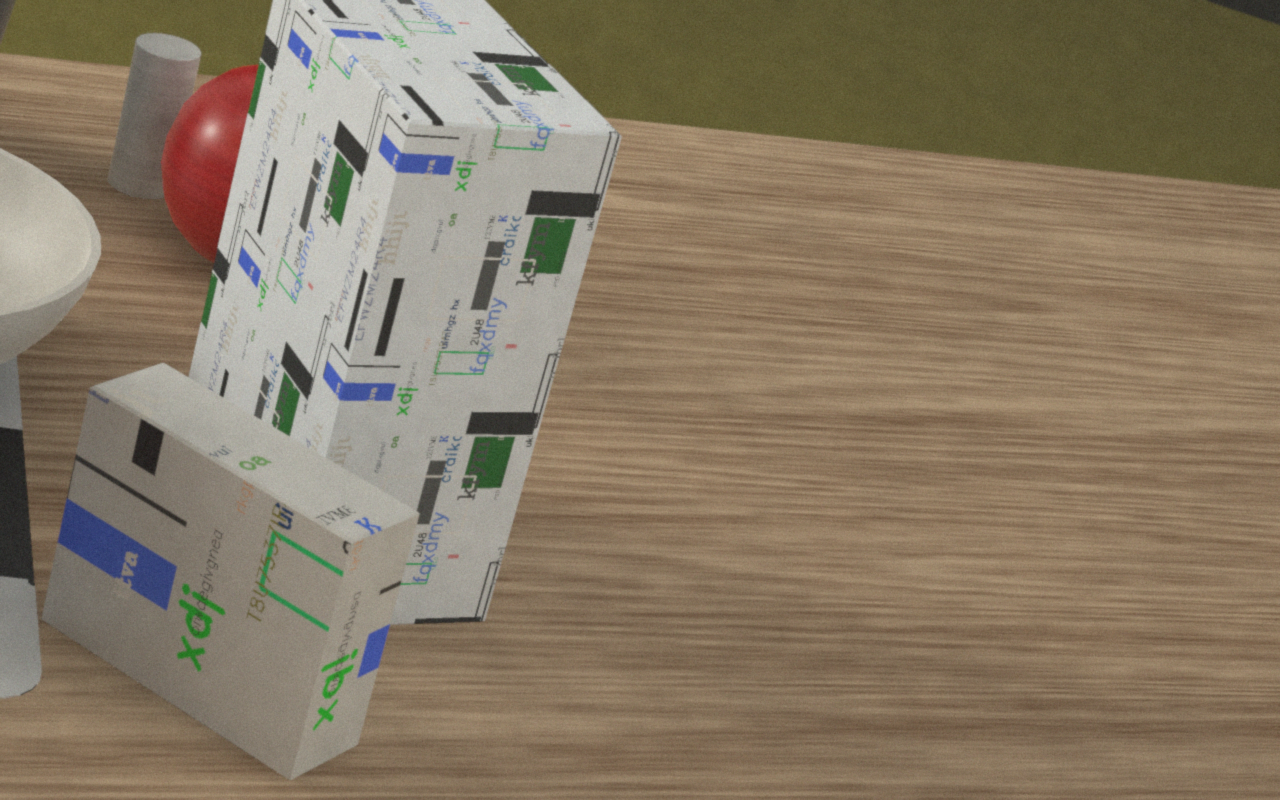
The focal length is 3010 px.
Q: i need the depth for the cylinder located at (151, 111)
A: About 105.5 centimeters.
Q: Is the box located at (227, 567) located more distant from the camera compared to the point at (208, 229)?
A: No.
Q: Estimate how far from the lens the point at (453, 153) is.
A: About 78.3 centimeters.
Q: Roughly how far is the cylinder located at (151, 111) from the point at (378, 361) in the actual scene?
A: About 28.3 centimeters.
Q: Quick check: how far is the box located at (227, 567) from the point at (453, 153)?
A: About 12.2 centimeters.
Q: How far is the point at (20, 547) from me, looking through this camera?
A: About 83.9 centimeters.
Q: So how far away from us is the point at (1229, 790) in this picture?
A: About 89.9 centimeters.
